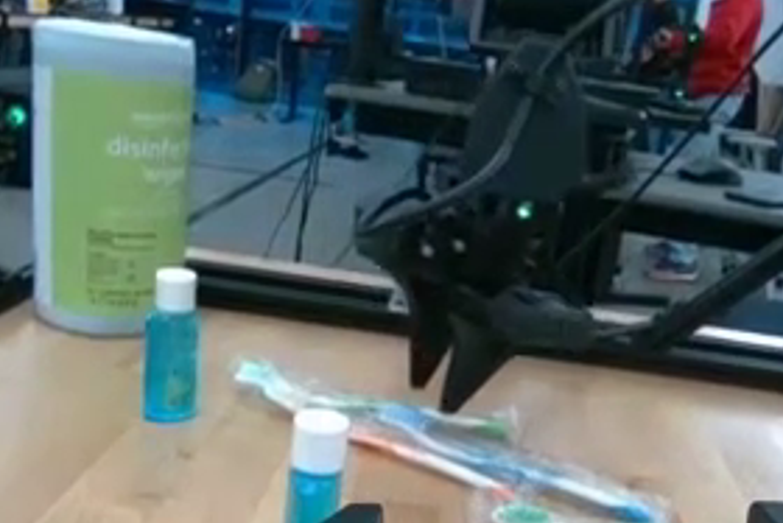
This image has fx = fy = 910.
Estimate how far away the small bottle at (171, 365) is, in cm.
55.4
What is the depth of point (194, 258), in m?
0.810
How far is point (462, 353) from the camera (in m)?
0.564
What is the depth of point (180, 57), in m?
0.624
